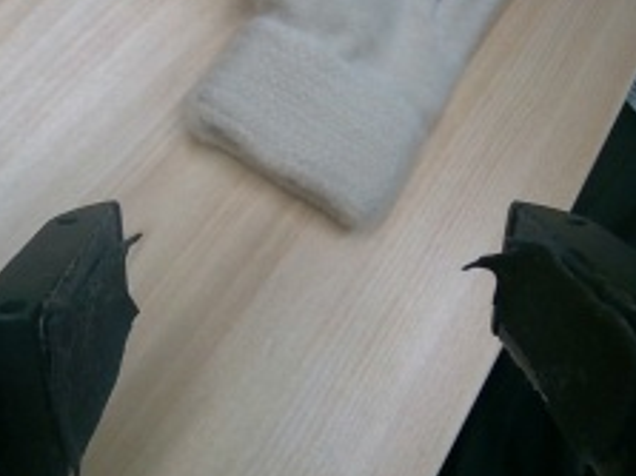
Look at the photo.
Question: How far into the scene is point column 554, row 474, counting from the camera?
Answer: 254 millimeters

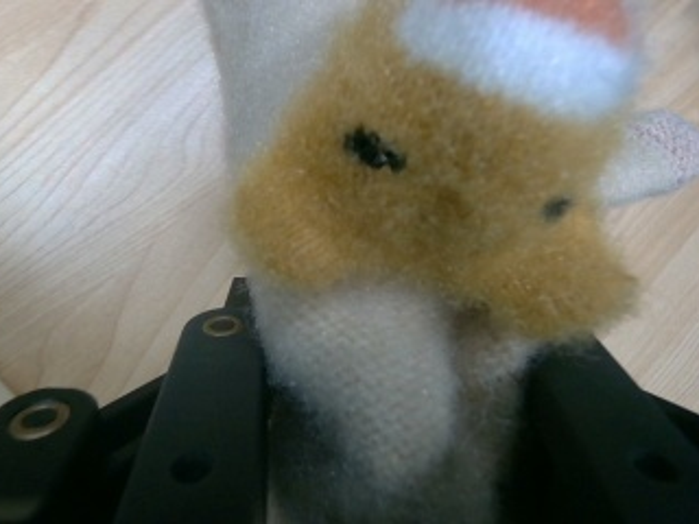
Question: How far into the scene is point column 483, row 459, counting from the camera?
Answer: 70 millimeters

